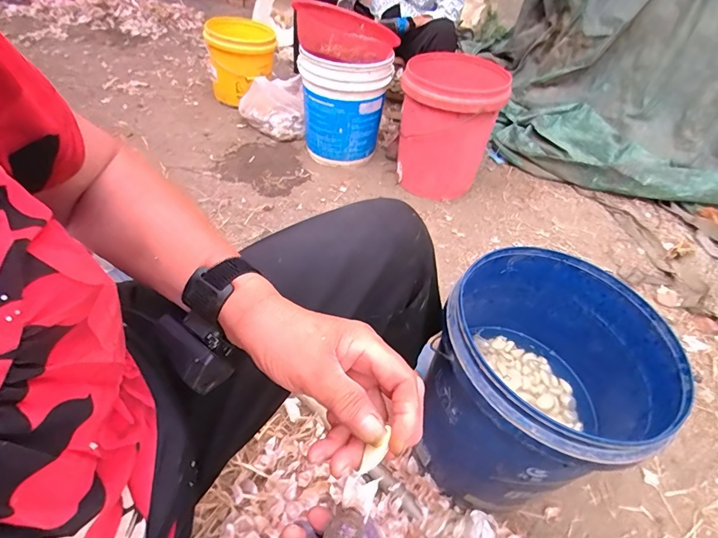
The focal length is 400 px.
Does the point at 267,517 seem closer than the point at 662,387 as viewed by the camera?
No

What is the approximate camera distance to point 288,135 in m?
1.484

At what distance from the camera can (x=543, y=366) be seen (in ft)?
2.409

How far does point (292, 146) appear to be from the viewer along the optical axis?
4.831 feet

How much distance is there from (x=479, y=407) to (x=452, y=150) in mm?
879

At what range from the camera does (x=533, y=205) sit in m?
1.383

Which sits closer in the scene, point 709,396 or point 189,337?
point 189,337

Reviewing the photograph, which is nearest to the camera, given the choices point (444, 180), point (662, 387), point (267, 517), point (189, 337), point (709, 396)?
point (189, 337)

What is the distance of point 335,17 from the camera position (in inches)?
47.48

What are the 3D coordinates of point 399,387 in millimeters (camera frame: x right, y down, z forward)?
(26, 77, 261)

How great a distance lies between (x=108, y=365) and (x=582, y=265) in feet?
2.080

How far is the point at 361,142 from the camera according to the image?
4.426ft

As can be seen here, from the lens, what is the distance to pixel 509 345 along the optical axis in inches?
29.57

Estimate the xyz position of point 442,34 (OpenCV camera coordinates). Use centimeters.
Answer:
(26.6, -74.4, 127.6)

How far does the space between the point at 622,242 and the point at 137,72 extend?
6.782ft

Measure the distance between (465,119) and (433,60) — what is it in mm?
260

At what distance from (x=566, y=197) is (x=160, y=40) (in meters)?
1.979

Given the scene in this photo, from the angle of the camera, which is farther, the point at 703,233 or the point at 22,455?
the point at 703,233

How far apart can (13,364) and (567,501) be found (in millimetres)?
847

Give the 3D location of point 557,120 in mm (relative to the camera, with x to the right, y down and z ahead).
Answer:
(746, -556, 1509)

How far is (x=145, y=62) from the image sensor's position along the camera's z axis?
187.6 cm

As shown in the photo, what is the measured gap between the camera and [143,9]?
6.652ft

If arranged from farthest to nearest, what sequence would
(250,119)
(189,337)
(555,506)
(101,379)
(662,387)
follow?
(250,119) → (555,506) → (662,387) → (189,337) → (101,379)
